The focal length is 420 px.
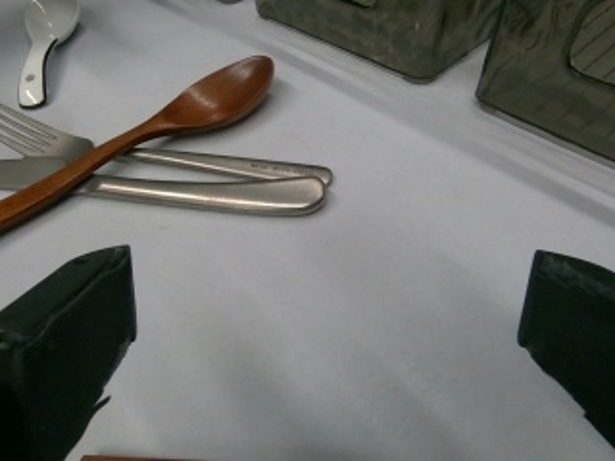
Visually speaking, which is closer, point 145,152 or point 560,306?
point 560,306

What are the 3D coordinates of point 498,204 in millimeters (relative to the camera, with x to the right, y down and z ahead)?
(77, -11, 173)

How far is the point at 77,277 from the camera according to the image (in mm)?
69

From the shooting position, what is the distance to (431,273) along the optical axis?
156 mm

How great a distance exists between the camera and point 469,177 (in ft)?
0.604

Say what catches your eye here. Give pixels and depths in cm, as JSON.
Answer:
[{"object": "knife", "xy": [116, 187], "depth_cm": 19.1}, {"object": "wooden spoon", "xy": [168, 120], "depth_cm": 20.8}, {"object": "fork", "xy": [195, 162], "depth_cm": 19.8}]

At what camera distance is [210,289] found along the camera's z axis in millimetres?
159

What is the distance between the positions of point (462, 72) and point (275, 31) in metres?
0.126

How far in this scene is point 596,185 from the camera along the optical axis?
0.176 m

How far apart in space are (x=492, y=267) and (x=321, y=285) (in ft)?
0.205

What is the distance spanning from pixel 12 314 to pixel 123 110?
0.689 feet

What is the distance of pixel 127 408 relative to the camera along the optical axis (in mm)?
133

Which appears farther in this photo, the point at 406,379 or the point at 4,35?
the point at 4,35

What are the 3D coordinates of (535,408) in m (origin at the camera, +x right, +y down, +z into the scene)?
(0.066, 0.052, 0.125)

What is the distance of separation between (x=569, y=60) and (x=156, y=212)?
182 mm

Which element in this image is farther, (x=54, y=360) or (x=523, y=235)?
(x=523, y=235)

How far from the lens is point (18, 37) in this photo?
319 mm

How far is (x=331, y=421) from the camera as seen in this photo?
4.98 inches
